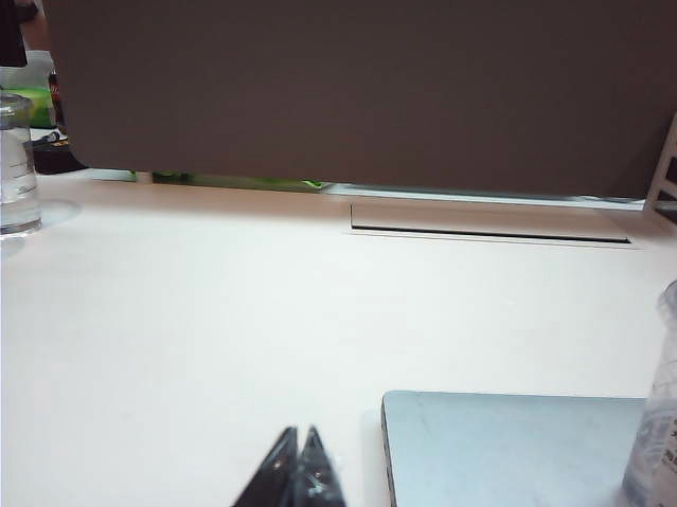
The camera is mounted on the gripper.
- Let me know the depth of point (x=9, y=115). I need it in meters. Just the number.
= 0.508
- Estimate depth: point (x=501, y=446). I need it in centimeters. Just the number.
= 28.4
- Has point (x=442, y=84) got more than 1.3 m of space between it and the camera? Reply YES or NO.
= NO
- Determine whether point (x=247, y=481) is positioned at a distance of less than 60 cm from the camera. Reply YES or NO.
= YES
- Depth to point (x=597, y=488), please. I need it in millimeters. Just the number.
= 259
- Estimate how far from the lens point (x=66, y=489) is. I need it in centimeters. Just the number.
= 26.8
